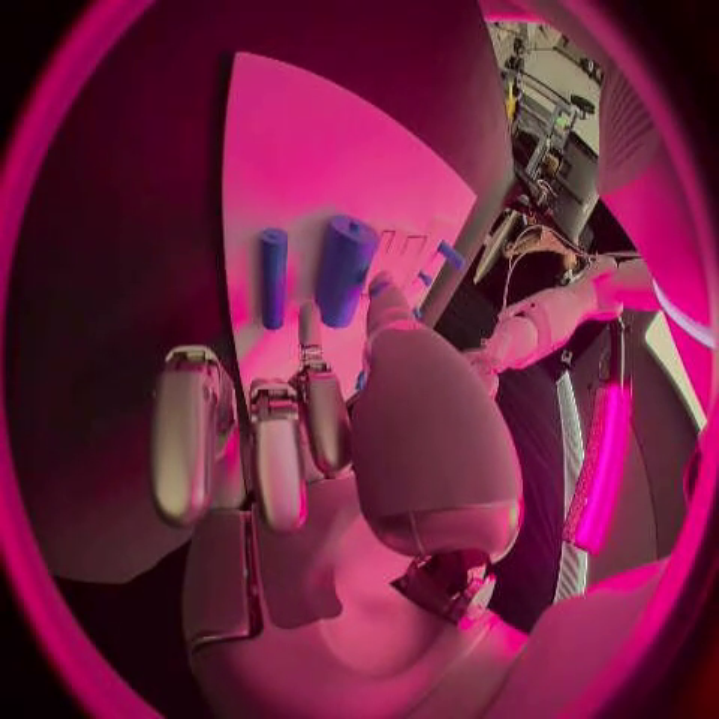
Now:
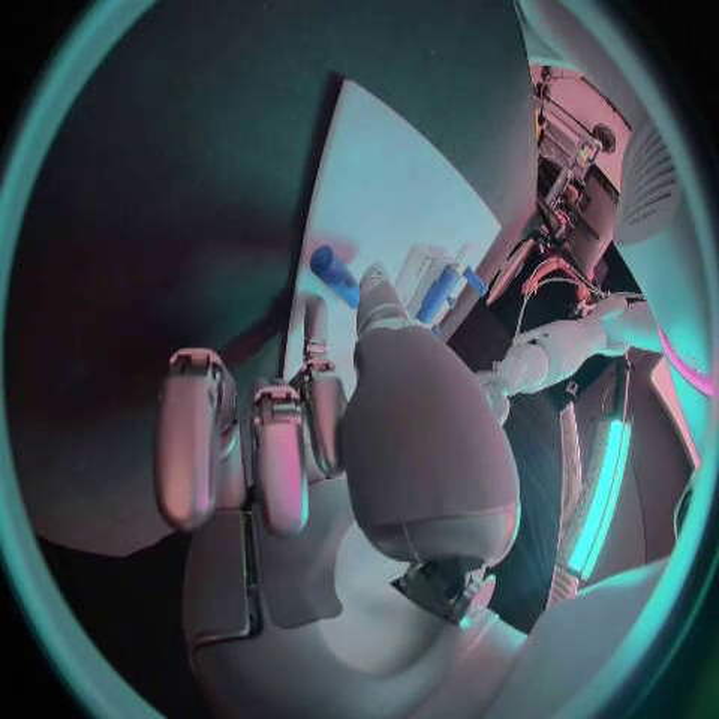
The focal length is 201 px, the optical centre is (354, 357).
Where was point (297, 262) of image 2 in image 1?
[224, 251]
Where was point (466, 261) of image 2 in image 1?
[439, 235]
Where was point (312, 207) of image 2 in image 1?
[226, 190]
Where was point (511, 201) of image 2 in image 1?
[484, 167]
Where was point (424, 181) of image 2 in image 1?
[367, 142]
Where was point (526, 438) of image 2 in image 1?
[522, 412]
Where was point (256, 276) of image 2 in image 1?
[181, 276]
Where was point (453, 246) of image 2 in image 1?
[419, 217]
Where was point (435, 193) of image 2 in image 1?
[384, 155]
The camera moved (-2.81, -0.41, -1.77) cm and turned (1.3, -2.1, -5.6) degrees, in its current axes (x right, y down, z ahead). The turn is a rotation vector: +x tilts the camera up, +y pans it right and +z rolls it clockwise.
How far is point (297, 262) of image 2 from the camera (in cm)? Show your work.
Same point in image 1: (224, 251)
Lens distortion: too large to triangulate
Depth ≈ 10.9 cm
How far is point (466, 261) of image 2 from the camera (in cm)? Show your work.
Same point in image 1: (439, 235)
Lens distortion: too large to triangulate
Depth ≈ 26.8 cm
